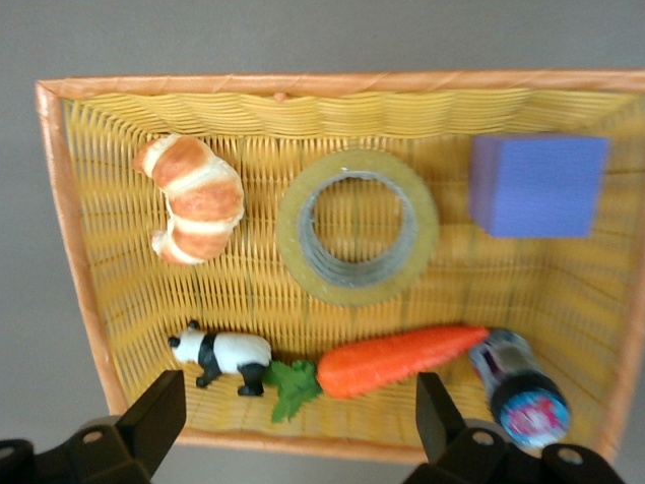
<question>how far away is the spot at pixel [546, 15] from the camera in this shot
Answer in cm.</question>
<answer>Looks like 27.1 cm.</answer>
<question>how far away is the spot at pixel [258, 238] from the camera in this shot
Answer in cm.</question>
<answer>Looks like 33.3 cm.</answer>
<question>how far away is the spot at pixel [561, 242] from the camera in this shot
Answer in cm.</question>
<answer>Looks like 29.7 cm.</answer>
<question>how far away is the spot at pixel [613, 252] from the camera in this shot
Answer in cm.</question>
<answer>Looks like 26.0 cm.</answer>
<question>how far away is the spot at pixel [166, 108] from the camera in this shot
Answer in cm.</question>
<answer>Looks like 27.3 cm.</answer>
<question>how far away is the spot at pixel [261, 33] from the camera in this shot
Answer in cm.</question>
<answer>Looks like 29.3 cm.</answer>
